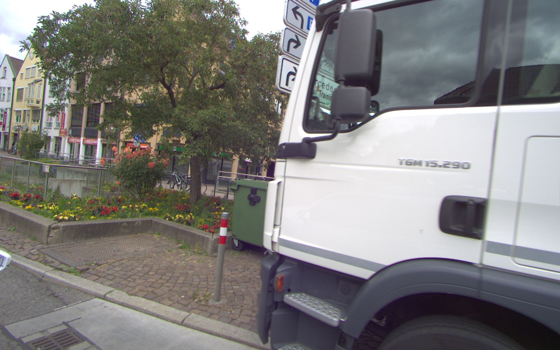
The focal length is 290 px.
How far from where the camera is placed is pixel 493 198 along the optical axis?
4.23 ft

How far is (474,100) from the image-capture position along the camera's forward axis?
1.35 m

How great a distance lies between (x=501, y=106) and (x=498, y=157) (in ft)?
0.73

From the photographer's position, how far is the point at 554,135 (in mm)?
1160

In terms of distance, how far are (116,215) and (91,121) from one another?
96.4 feet

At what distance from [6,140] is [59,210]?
69.6 m

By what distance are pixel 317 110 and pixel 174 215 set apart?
223 inches

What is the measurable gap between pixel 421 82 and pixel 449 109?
21cm

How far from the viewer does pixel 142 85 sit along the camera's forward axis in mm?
5726

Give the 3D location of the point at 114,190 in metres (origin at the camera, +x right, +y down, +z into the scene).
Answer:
(-6.46, 0.28, 11.12)

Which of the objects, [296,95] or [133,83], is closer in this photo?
[296,95]

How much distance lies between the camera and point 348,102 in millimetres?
1424

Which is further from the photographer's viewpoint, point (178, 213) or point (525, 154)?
point (178, 213)

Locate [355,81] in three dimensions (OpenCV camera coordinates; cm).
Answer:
(40, -53, 157)

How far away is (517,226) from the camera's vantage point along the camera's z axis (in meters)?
1.28

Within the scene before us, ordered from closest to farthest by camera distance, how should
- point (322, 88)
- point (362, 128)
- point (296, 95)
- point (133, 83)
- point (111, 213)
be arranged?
point (362, 128), point (322, 88), point (296, 95), point (133, 83), point (111, 213)

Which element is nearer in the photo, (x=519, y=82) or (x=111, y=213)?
(x=519, y=82)

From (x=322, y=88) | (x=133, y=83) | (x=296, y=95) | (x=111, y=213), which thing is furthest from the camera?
(x=111, y=213)

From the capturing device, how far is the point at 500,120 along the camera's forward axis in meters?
1.23

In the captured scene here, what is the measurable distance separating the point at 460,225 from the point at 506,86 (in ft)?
2.09

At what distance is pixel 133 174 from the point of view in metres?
7.60

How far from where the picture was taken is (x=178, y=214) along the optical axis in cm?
652

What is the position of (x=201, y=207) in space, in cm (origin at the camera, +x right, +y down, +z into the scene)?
(-218, 64, 786)
